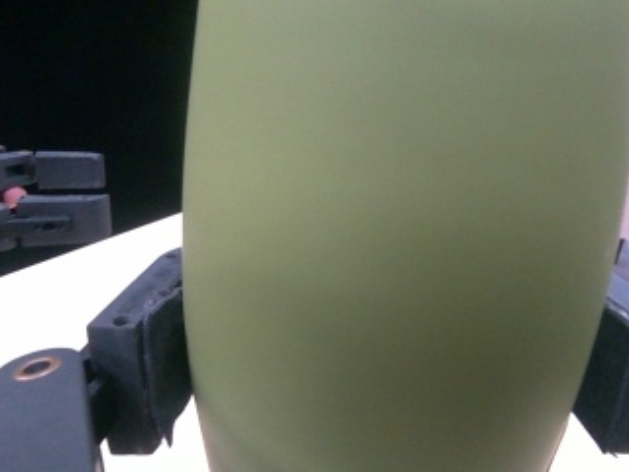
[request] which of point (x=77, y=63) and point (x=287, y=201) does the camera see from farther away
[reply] Point (x=77, y=63).
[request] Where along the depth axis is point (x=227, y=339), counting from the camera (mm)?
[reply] About 61 millimetres.
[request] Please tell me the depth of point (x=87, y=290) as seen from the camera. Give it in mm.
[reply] About 446 millimetres.
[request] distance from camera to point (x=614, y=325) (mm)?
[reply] About 69 millimetres.
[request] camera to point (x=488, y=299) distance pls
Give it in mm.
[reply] About 50 millimetres.
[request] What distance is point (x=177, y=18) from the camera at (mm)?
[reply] About 1354 millimetres.
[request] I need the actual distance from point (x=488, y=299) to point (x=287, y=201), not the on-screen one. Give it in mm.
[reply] About 26 millimetres.
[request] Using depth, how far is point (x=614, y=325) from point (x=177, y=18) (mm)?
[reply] About 1539 millimetres.
